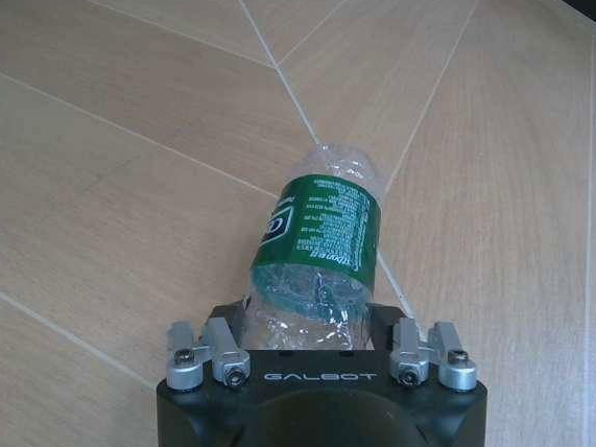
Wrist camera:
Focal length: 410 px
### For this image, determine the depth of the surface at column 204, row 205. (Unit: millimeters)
The estimated depth of the surface at column 204, row 205 from the camera is 254 mm.

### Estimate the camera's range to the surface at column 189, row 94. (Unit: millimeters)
From the lens, the surface at column 189, row 94 is about 317 mm away.

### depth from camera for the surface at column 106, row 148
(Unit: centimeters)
The surface at column 106, row 148 is at a depth of 27.4 cm.

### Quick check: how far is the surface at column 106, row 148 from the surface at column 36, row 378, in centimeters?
The vector from the surface at column 106, row 148 to the surface at column 36, row 378 has a length of 15.2 cm.

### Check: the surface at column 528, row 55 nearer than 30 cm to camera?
No.

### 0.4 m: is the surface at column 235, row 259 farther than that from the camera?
No.

